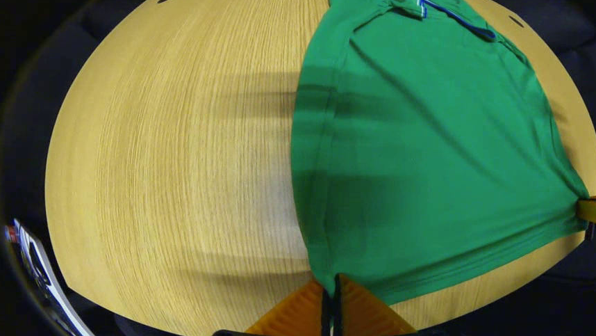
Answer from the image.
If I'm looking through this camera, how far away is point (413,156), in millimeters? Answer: 172mm
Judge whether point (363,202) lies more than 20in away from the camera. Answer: no
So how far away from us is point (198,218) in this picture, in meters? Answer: 0.178m
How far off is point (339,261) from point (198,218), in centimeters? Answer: 12.8cm
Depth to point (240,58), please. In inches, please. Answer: 8.1in
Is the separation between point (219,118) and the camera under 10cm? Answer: no
